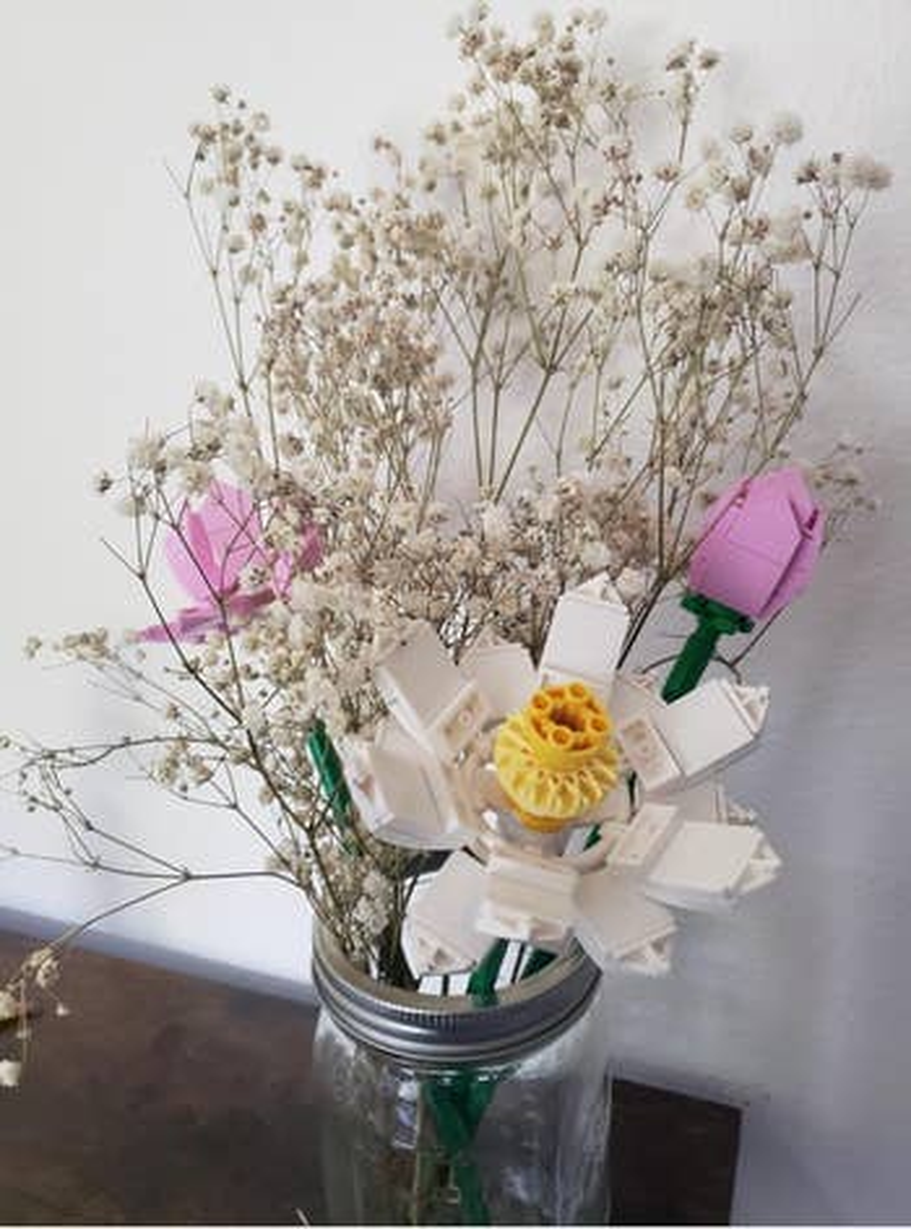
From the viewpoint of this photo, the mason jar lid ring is 19.9 inches away.
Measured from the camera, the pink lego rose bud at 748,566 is 20.0 inches away.
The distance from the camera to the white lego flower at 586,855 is 18.7 inches.
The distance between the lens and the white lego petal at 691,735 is 19.0 inches.
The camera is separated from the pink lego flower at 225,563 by 20.3 inches.
